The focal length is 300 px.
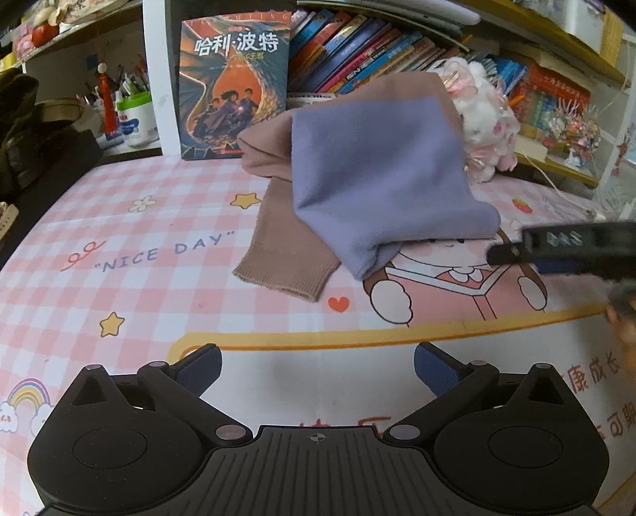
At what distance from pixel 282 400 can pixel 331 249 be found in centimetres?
13.9

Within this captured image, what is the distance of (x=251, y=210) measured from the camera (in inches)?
12.17

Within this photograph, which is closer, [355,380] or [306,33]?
[355,380]

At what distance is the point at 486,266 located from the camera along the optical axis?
267 millimetres

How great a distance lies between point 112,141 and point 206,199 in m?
0.387

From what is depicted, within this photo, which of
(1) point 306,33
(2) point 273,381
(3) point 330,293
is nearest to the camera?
(2) point 273,381

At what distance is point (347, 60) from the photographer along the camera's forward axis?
1.298 ft

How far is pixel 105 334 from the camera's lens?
0.620ft

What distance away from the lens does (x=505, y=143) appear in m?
0.330

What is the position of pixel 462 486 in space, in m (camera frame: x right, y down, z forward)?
(0.027, 0.040, 0.040)

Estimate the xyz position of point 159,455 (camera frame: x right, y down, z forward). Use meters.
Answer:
(-0.033, 0.038, 0.047)

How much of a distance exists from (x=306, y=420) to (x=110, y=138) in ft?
2.140

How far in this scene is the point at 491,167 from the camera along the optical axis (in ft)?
1.256

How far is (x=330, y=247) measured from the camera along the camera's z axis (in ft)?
0.822

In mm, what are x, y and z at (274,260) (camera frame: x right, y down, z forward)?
(-38, -11, 249)

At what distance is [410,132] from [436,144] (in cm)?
3.8

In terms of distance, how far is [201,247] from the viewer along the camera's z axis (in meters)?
0.264

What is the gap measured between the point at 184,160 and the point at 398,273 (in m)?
0.360

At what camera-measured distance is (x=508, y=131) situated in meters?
0.318

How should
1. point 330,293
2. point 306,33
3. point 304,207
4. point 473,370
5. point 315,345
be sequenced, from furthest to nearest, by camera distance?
point 306,33 > point 304,207 > point 330,293 > point 315,345 > point 473,370

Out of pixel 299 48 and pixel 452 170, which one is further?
pixel 299 48

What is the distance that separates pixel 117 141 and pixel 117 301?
461mm
